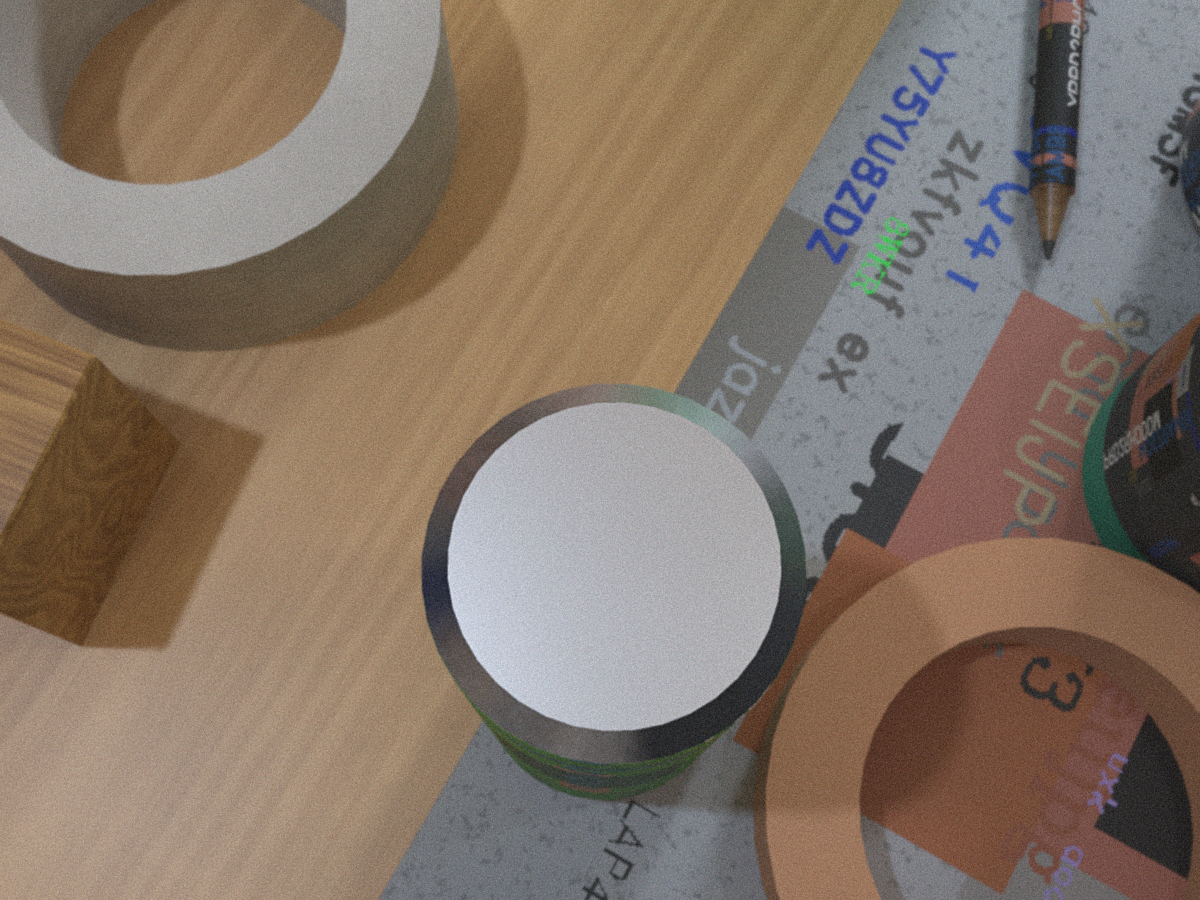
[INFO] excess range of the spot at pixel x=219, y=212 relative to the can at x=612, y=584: 10.6 centimetres
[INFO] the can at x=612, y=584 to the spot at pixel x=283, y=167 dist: 14.9 centimetres
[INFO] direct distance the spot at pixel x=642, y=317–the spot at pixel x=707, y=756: 10.2 centimetres
